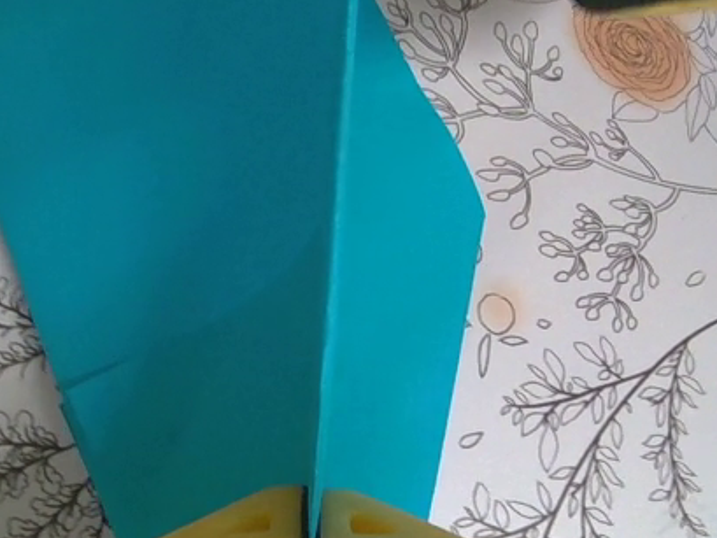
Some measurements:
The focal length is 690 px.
**Question:** Say how far the point at [311, 270] is from the point at [262, 125]. Use centimeters. Write numbers in words.
**Answer:** three centimetres

**Question:** What's the depth of the point at [384, 269] in this frame? Use centimeters. Write numbers in words.
**Answer:** fourteen centimetres

**Question:** Which sits further from the lens, the point at [132, 482] or the point at [262, 125]?
**Answer:** the point at [262, 125]

**Question:** Find the distance between the point at [311, 270] and the camera. Use centimeters. Write numbers in words.
**Answer:** thirteen centimetres

**Question:** Distance from camera: which is greater, the point at [660, 67] or the point at [423, 445]?
**Answer:** the point at [660, 67]

**Question:** distance from camera to the point at [365, 130]? Use centimeters. Write numbers in words.
**Answer:** fifteen centimetres

